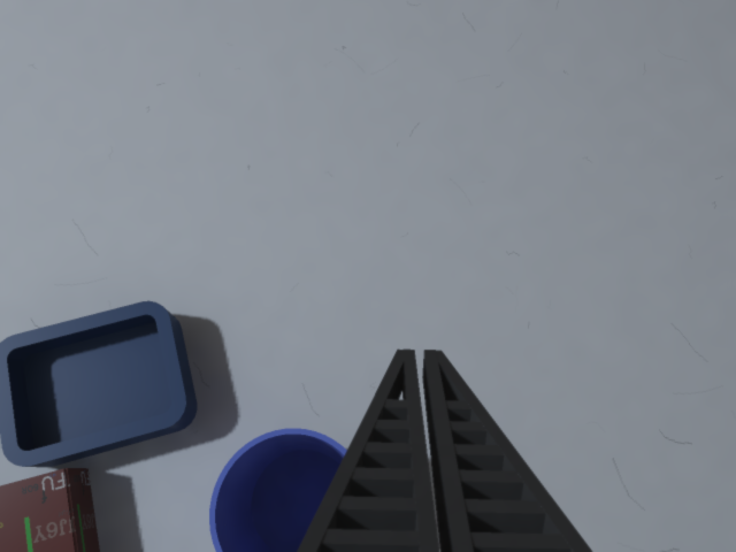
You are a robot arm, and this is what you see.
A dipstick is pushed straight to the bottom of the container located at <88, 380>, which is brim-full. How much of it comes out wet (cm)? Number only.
1.5
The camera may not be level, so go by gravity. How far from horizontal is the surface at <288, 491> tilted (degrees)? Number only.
0
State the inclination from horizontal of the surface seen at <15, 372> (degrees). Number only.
90
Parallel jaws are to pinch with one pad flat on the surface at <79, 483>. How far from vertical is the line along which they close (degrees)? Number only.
90
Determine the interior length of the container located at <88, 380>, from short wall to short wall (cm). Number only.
6.2
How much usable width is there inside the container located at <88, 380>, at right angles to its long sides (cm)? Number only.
4.3
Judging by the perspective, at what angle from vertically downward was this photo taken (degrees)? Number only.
17
